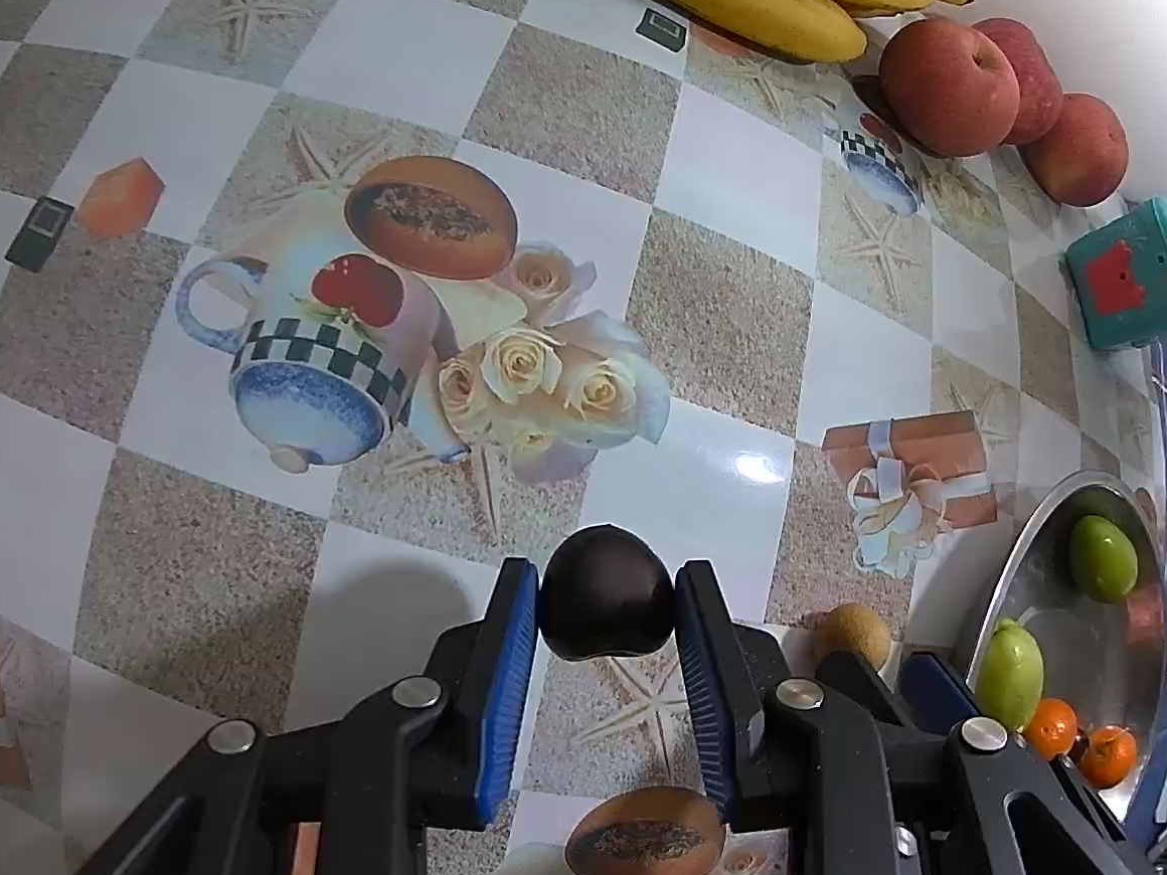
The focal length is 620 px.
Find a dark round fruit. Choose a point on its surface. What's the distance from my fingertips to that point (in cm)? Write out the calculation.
Where the fingertips would meet: at (597, 574), depth ≈ 13.1 cm
Dark round fruit: at (608, 587), depth ≈ 11.3 cm
Forward = object depth - fingertip depth = 11.3 - 13.1 = -1.8 cm
Right of the fingertips ≈ 0.2 cm
Down from the fingertips ≈ -0.2 cm
Straight-line distance = sqrt(forward^2 + right^2 + down^2) = sqrt((-1.8)^2 + 0.2^2 + (-0.2)^2) = 1.8 cm
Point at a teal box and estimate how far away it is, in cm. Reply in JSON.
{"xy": [1122, 307], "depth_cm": 26.2}
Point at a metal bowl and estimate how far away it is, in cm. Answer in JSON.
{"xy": [1105, 656], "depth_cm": 24.6}
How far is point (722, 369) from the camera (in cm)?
19.4
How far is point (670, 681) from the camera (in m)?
0.169
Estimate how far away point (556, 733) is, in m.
0.155
